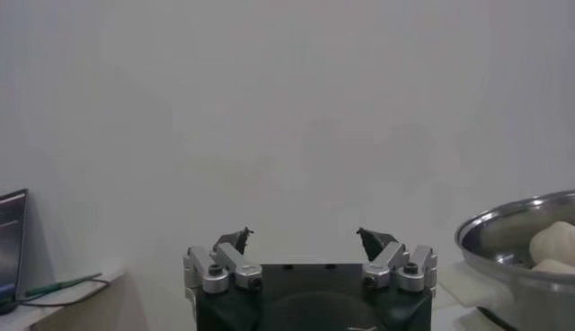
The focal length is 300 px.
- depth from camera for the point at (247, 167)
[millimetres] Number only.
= 649
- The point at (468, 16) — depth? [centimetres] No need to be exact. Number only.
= 57
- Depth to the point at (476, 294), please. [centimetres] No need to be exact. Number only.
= 31
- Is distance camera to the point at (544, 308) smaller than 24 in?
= yes
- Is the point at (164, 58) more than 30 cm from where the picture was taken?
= yes
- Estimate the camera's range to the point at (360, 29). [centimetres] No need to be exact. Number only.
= 60
